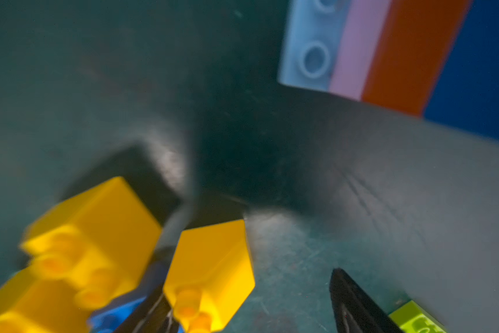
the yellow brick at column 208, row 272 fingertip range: 3.4 centimeters
